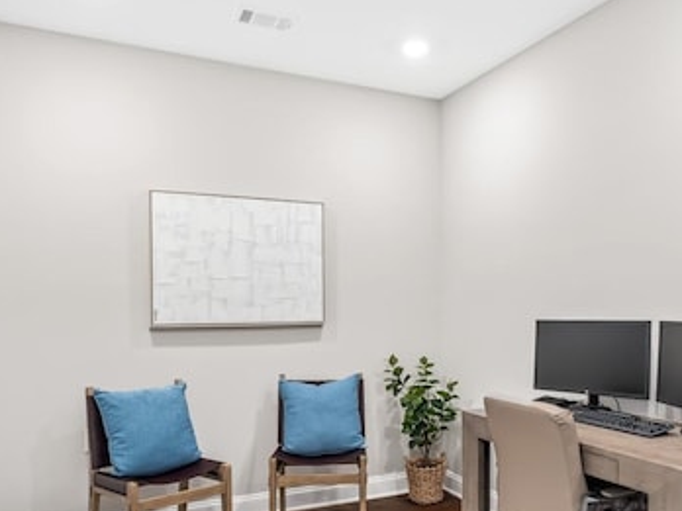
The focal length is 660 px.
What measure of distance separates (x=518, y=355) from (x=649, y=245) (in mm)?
1112

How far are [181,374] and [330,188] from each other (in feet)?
4.77

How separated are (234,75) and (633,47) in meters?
2.26

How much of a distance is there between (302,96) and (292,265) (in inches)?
41.6

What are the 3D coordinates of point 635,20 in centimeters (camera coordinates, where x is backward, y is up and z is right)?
(-296, 106, 133)

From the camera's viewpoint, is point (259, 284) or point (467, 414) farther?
point (259, 284)

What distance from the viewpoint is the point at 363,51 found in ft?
12.7

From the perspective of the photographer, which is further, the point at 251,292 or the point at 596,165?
the point at 251,292

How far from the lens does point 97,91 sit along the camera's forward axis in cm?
382

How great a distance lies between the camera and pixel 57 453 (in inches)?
141

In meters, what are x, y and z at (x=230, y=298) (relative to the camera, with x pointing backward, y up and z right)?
(-3.94, -0.26, -0.63)

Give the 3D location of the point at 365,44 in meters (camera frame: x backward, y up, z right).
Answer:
(-3.76, 1.15, 0.15)

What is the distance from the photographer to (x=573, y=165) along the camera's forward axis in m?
3.31

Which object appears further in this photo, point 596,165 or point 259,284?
point 259,284

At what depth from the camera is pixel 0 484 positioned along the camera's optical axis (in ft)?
11.4

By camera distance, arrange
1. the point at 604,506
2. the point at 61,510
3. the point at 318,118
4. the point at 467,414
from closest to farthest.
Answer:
the point at 604,506
the point at 467,414
the point at 61,510
the point at 318,118

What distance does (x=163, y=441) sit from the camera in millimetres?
3214

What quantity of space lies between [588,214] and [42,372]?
2.91m

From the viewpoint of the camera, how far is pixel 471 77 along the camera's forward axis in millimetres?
4180

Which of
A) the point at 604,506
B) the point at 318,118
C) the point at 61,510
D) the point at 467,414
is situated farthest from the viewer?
the point at 318,118

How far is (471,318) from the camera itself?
163 inches

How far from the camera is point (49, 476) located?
11.7 feet

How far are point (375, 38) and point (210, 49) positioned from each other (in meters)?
0.94
